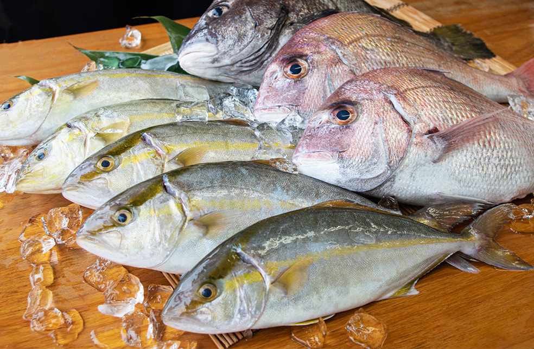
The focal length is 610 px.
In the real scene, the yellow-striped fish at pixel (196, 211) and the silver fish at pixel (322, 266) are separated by 13 cm, point to point.
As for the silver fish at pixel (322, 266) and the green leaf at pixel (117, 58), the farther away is the green leaf.
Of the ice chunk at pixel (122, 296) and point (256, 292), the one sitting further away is the ice chunk at pixel (122, 296).
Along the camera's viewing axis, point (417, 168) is 64 cm out.
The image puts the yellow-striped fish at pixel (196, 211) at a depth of 57 cm.
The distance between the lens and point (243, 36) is 76 cm.
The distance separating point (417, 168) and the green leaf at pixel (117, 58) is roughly 49 cm.
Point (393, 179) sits 64 cm from the camera.
